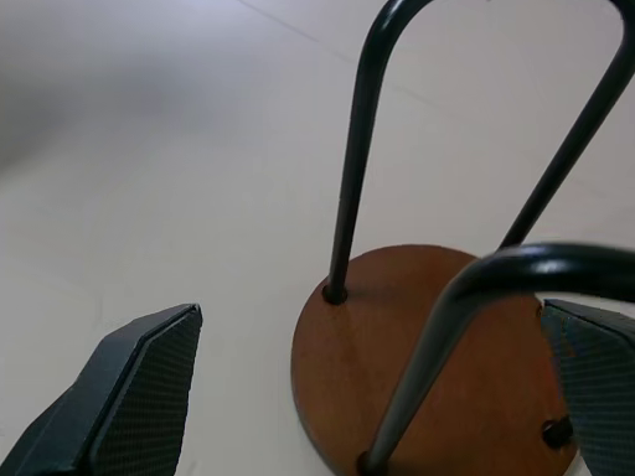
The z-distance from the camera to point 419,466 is 15.0 cm.
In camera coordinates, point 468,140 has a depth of 24.0 cm.
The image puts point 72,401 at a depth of 6.3 cm.
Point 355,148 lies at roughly 12.3 cm from the camera.
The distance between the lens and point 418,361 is 9.2 cm.
